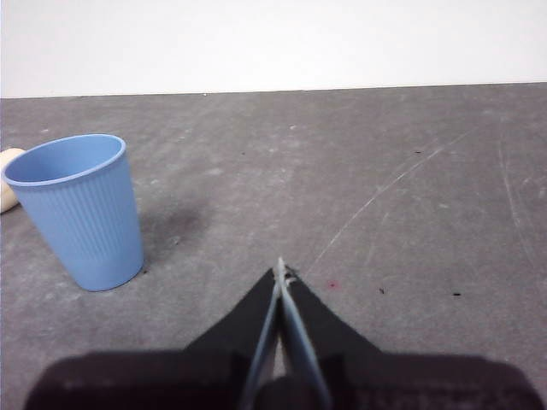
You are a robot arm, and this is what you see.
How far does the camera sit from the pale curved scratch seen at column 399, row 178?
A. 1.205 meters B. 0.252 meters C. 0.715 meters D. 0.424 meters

D

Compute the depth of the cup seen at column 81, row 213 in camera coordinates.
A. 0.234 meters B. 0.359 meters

A

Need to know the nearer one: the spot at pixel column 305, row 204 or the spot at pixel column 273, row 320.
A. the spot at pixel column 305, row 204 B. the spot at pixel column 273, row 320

B

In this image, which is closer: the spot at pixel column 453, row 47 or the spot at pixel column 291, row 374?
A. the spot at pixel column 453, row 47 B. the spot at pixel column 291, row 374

B

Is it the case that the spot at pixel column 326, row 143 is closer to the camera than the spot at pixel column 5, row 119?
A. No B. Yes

B

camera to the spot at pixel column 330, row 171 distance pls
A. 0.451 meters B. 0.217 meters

A

